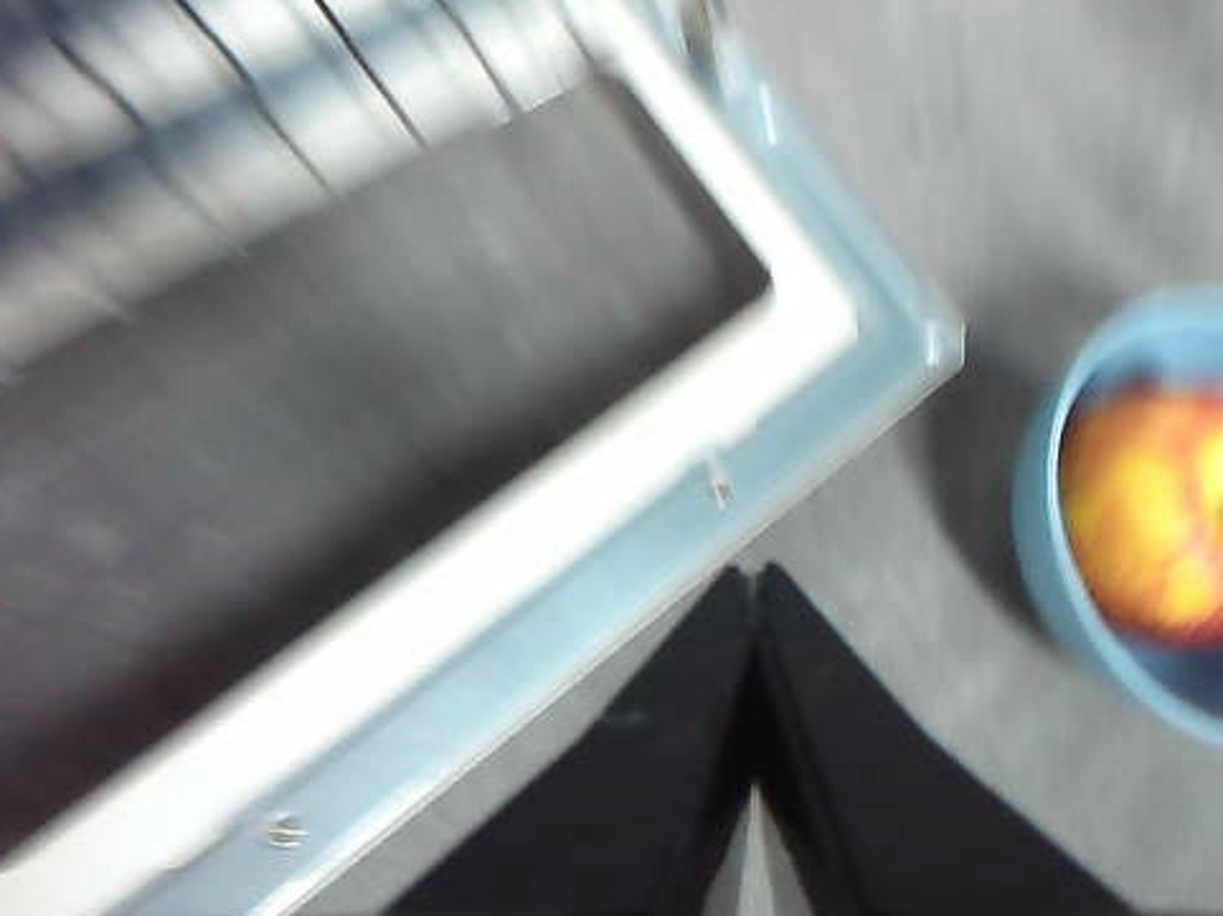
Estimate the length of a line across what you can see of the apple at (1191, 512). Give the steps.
True size ≈ 7.1 cm
Endpoints: (1191, 389), (1191, 645)
Size in the image = 645 - 389 = 256 px
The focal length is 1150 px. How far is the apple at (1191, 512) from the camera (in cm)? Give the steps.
Distance from the camera = focal length · true size / size in the image = 1150 · 7.1 / 256 = 31.9 cm
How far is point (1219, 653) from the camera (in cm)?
35.5
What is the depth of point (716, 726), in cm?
10.0
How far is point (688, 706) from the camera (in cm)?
9.9
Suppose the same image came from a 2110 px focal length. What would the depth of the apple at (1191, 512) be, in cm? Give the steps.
Distance from the camera = focal length · true size / size in the image = 2110 · 7.1 / 256 = 58.5 cm
